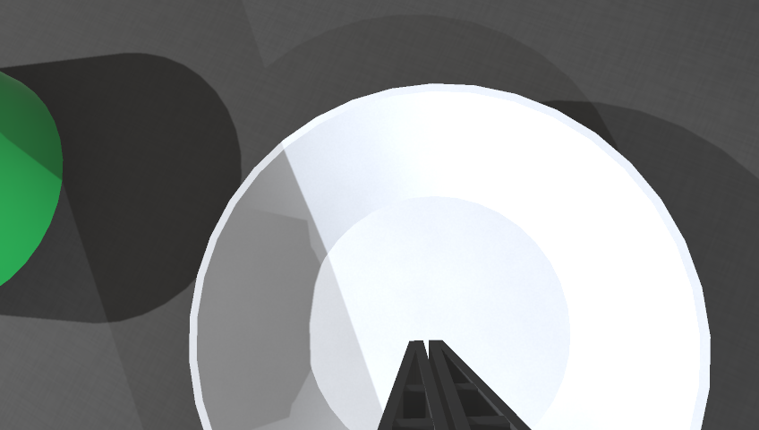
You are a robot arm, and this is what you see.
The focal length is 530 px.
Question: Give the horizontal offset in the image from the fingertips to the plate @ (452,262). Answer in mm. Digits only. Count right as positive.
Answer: 21

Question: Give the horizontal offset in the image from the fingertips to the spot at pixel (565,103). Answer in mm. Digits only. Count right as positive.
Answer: 67

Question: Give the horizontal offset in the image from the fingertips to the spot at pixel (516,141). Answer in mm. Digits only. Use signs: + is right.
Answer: 43

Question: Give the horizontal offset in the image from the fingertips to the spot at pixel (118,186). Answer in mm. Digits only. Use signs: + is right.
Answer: -122

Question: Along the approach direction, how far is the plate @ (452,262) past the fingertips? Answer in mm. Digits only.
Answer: 98

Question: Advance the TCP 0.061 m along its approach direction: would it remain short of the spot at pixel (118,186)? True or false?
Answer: true

